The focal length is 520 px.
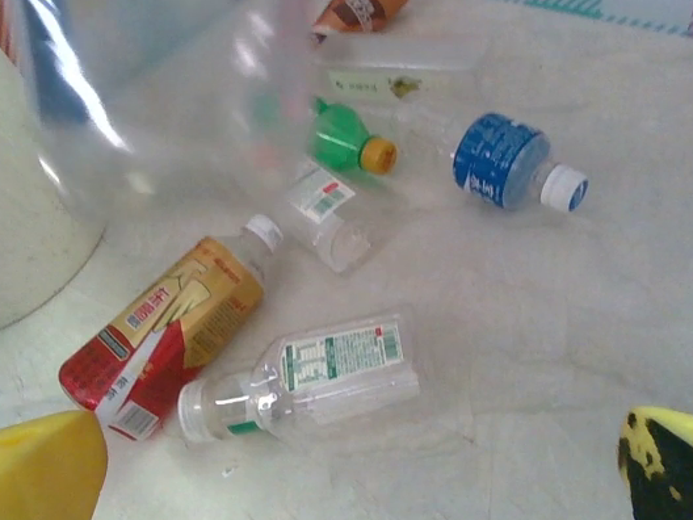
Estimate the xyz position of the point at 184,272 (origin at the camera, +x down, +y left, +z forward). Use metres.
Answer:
(0.009, 0.116, 0.370)

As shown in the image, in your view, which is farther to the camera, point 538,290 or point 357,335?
point 538,290

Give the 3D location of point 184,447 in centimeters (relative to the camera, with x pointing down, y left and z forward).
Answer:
(13.0, 11.3, 36.4)

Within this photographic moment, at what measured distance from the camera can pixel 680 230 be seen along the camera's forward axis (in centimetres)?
35.7

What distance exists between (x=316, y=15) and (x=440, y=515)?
1.980 ft

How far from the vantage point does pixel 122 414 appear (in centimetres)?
33.5

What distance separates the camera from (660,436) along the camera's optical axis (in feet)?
0.27

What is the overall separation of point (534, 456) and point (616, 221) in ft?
0.60

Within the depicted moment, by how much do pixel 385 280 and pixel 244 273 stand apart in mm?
106

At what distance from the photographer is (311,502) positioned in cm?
32.0

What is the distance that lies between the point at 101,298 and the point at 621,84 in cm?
50.7

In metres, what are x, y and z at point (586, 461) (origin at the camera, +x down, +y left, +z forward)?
(0.114, -0.136, 0.293)

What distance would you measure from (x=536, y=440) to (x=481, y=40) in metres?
0.42

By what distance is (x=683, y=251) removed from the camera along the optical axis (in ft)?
1.14

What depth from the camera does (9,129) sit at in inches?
16.19

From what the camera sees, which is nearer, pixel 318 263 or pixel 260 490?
pixel 260 490

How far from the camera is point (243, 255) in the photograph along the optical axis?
1.269ft

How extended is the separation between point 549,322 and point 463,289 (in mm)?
63

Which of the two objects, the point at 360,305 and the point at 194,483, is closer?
the point at 194,483

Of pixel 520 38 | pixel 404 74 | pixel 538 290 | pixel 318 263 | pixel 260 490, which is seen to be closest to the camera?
pixel 260 490

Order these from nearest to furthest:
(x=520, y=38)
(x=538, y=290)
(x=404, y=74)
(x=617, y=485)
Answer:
(x=617, y=485) → (x=538, y=290) → (x=404, y=74) → (x=520, y=38)

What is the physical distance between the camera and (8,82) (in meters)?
0.41

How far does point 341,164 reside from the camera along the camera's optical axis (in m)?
0.45
